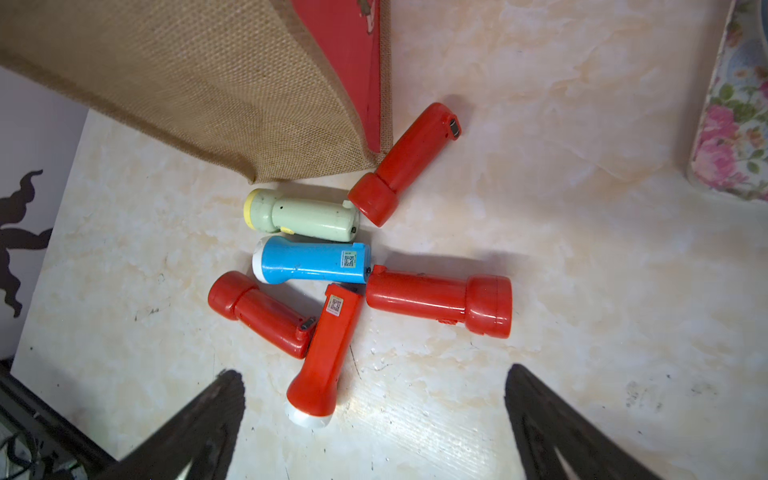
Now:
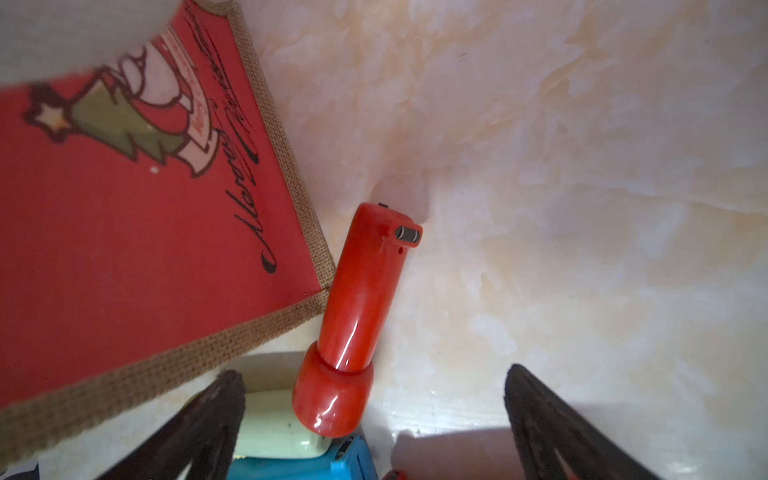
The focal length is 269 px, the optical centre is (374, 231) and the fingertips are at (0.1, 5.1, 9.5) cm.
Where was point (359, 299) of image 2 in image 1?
[415, 149]
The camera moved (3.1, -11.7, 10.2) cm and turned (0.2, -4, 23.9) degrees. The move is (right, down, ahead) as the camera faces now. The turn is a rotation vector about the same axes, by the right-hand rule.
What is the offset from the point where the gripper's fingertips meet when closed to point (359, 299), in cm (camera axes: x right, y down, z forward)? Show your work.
Same point in image 1: (415, 149)
Lens distortion: small, but non-square pixels can throw off triangulation
Depth by eye ≈ 14.9 cm
Right of the camera ≈ -0.8 cm
Down from the camera ≈ 3.5 cm
From the fingertips = (right, down, depth) − fingertips = (-0.8, 3.5, 14.9) − (0.1, 5.1, 9.5) = (-0.9, -1.6, 5.4) cm
Between the fingers? no
